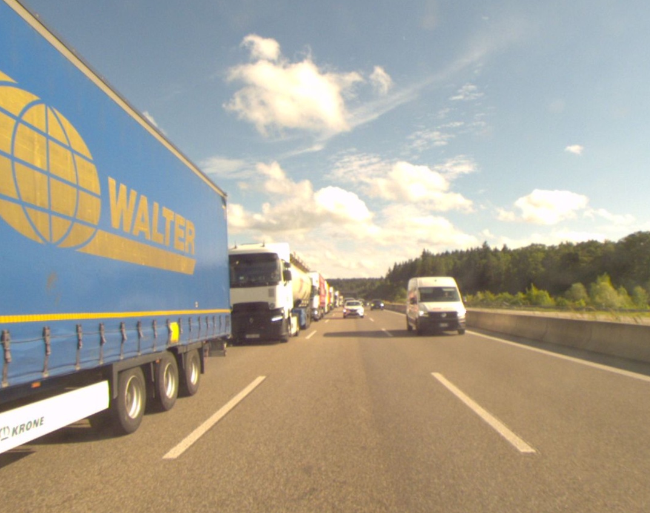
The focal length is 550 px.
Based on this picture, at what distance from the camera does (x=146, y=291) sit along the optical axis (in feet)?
24.0

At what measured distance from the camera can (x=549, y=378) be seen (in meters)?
10.4

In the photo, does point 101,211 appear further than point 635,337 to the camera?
No

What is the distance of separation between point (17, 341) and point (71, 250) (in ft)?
3.84

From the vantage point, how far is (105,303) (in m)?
5.95

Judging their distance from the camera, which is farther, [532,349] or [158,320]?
[532,349]

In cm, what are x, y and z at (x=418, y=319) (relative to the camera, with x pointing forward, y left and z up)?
(2396, -413, -279)

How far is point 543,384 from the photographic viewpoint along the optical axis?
9699 mm

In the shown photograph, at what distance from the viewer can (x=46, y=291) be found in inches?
192

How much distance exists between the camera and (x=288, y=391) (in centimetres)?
1008

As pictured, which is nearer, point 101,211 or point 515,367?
point 101,211

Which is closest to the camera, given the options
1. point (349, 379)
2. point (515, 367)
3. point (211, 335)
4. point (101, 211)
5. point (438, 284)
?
point (101, 211)

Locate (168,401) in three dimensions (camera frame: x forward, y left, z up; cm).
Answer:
(819, 233, -219)

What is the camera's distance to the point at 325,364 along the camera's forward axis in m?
14.0

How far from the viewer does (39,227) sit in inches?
192

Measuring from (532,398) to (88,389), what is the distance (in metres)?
6.45

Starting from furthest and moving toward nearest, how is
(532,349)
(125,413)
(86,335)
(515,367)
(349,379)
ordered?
(532,349)
(515,367)
(349,379)
(125,413)
(86,335)

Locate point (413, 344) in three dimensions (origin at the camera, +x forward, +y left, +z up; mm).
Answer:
(19094, -3118, -3115)

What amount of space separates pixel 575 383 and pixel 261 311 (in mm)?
12442

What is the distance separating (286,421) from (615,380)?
6491mm

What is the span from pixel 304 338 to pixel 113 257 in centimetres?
1821

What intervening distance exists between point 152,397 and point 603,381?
793 centimetres

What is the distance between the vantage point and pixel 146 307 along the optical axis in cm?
721
